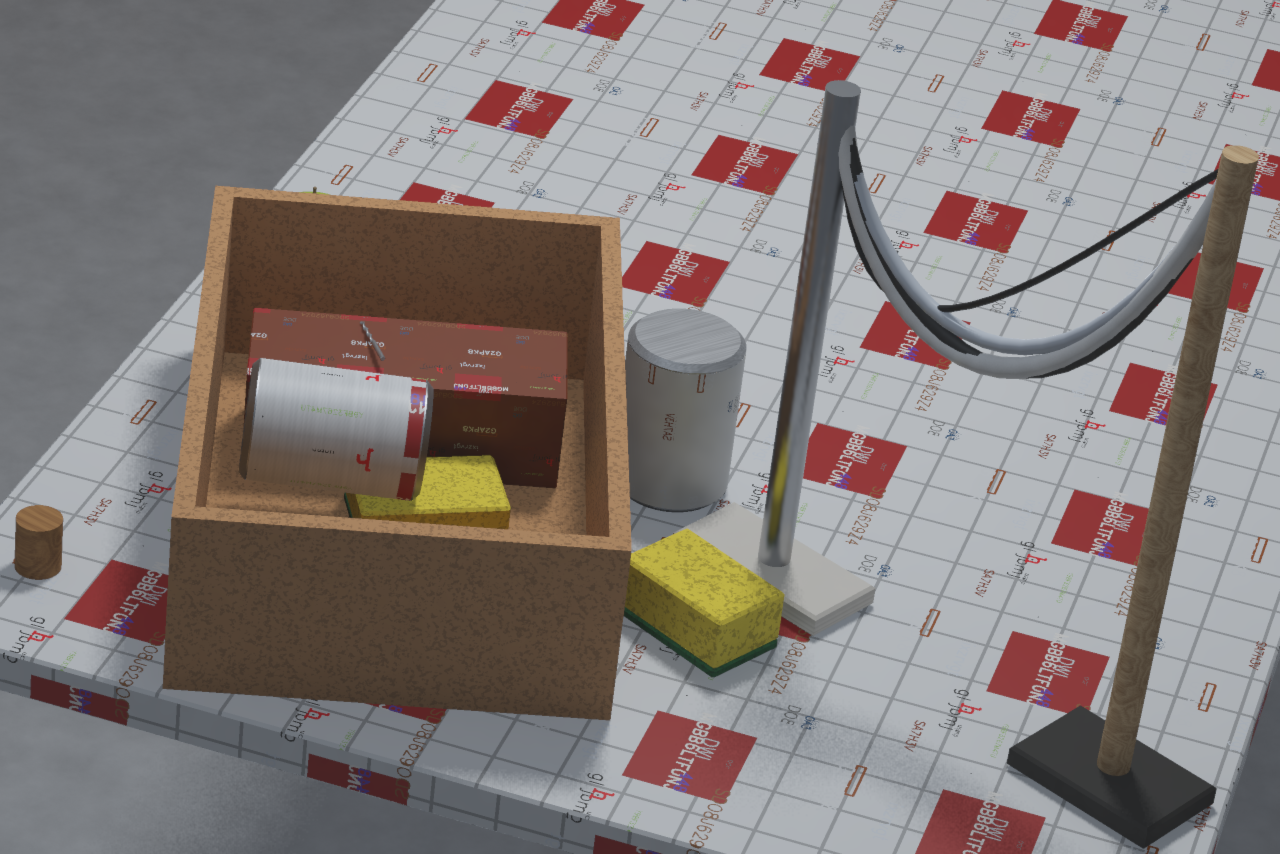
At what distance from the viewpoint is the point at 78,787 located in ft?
12.481

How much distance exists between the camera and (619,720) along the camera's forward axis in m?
2.394

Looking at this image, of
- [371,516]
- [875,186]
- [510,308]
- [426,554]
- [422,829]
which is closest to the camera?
[426,554]

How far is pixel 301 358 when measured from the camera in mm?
2548

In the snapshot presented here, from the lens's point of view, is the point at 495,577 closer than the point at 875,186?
Yes

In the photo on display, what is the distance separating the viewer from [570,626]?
2.357 meters

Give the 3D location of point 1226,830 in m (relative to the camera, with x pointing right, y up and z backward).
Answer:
(0.561, -0.386, -3.931)

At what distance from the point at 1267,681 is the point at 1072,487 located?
22.1 centimetres

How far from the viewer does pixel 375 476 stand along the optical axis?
2.468 meters

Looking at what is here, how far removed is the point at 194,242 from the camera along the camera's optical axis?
4.658 m

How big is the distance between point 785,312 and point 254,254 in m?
0.385

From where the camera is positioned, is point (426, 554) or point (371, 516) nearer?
point (426, 554)

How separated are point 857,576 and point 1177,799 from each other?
0.923 ft

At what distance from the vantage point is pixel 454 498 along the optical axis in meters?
2.515

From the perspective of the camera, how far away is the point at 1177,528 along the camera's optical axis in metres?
2.285

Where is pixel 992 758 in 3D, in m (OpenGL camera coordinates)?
(0.206, -0.194, -2.401)

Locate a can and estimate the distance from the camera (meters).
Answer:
(336,429), 2.455 meters

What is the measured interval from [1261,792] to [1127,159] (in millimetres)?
1120
